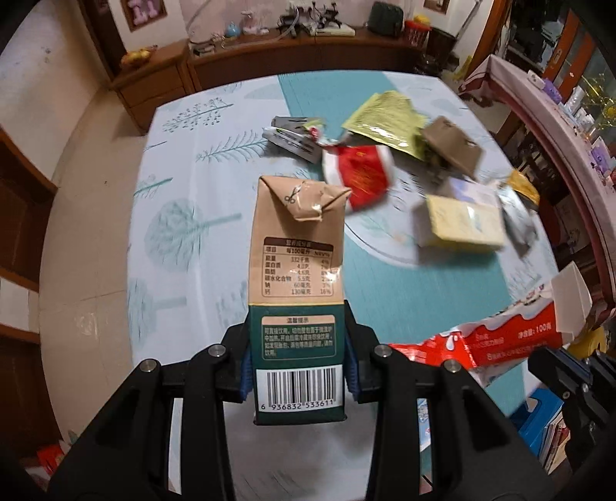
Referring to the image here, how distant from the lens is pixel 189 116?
0.351 metres

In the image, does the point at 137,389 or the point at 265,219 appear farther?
the point at 265,219

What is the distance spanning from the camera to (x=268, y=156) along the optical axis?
0.986 ft

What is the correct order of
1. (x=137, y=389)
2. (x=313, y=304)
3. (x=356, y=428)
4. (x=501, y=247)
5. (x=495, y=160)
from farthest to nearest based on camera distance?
(x=495, y=160) > (x=501, y=247) > (x=356, y=428) > (x=313, y=304) > (x=137, y=389)

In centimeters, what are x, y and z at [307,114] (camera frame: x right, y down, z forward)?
(0.9, -21.0, 34.1)

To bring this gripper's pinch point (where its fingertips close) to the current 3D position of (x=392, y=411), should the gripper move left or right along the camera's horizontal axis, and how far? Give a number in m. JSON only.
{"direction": "right", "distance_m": 0.025}

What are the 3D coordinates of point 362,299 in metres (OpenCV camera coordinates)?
(0.060, 0.054, 0.228)

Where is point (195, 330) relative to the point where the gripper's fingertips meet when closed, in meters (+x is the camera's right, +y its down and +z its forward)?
(-0.109, 0.052, 0.085)

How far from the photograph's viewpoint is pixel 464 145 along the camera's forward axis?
231mm

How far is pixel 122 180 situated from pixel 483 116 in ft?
10.638

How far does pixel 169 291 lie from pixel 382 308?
0.229m

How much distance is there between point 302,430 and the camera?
0.587ft

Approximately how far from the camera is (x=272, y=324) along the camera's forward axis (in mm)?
90

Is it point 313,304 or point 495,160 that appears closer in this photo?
point 313,304

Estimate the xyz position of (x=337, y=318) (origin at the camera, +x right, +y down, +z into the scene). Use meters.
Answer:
(0.015, 0.030, 0.094)

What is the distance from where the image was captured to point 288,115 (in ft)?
1.113

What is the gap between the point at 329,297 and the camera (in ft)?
0.316

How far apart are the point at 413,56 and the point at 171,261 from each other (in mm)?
2335

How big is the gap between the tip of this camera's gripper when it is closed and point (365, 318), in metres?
0.116

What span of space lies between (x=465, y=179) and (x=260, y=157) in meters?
0.280

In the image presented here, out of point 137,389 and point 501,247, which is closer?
point 137,389

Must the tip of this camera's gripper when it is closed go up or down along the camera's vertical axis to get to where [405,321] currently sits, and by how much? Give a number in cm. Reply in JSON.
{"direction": "down", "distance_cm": 4.3}

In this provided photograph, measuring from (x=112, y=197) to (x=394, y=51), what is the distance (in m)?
2.398

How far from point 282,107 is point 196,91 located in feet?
4.860

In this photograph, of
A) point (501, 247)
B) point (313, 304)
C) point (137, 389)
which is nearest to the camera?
point (137, 389)

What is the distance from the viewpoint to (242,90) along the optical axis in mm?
378

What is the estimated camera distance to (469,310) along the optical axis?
219mm
